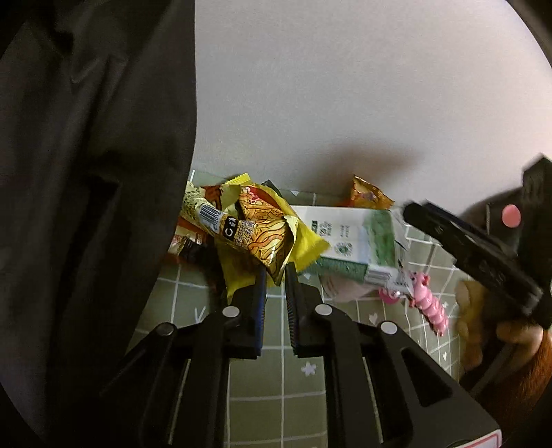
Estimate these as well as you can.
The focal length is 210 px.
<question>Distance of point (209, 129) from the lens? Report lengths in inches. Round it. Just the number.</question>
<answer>7</answer>
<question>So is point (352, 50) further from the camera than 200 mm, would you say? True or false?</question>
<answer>false</answer>
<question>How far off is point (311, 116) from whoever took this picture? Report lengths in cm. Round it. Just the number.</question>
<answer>15</answer>
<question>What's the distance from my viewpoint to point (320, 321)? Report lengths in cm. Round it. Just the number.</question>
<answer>7</answer>
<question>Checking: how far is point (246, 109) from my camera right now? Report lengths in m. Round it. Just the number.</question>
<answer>0.15</answer>
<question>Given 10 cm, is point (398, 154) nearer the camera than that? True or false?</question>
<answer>false</answer>
